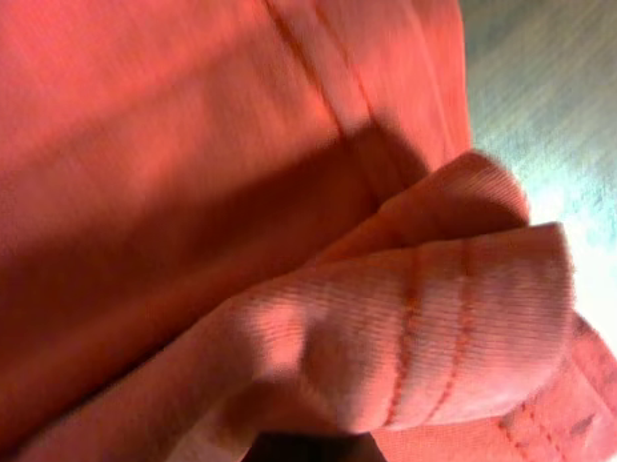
the stitched hem seen at (x=449, y=348) side-to-side offset (cm): right: 2.2
the stitched hem seen at (x=449, y=348) up/down offset (gripper frame) (cm): up: 2.7
